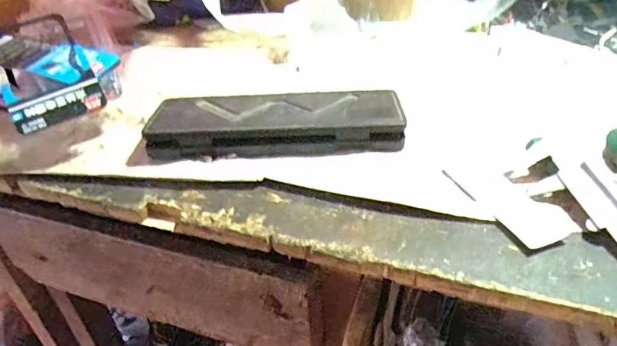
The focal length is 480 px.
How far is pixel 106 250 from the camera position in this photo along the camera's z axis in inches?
19.52

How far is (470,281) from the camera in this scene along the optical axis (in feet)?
1.036

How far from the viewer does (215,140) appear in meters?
0.431

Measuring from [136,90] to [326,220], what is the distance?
0.321 metres

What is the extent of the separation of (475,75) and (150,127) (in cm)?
34.4

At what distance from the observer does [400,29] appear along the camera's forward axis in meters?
0.615

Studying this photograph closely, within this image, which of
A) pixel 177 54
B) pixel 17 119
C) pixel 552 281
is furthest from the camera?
pixel 177 54

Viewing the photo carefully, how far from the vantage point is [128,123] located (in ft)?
1.696

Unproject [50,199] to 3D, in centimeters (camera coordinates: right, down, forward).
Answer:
(-23.3, 2.4, 43.3)

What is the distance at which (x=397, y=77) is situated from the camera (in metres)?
0.550

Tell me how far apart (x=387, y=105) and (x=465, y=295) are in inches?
7.81

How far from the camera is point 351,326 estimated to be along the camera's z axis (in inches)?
15.67

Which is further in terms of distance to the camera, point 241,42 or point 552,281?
point 241,42

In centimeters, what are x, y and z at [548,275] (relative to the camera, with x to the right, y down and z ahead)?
(15.9, 6.8, 31.7)

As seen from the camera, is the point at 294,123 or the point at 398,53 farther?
the point at 398,53

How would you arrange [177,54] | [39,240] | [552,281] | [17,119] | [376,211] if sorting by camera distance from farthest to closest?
[177,54], [39,240], [17,119], [376,211], [552,281]

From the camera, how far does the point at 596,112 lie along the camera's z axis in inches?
17.53

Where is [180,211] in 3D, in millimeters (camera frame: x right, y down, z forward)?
(-104, 31, 390)

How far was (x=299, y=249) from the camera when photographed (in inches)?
14.03

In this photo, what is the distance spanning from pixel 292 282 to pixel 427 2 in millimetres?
458

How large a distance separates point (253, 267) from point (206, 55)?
1.086ft

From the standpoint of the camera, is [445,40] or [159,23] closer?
[445,40]

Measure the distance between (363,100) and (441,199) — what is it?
13.6cm
